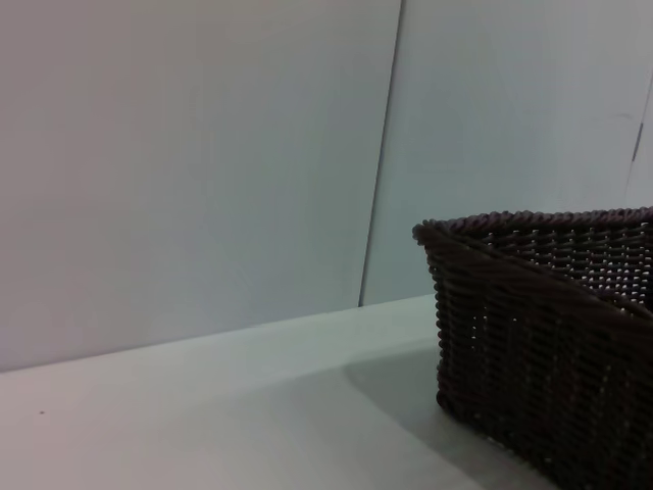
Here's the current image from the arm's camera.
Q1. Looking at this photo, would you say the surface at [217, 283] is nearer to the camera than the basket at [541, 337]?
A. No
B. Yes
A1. A.

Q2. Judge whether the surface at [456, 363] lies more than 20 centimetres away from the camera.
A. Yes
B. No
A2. A.

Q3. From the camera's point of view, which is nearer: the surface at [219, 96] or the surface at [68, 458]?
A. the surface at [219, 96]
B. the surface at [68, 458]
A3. B.

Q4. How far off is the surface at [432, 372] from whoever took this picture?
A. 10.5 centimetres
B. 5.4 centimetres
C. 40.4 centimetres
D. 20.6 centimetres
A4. C.

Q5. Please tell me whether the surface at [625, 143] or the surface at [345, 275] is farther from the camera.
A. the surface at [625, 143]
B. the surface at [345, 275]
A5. A.

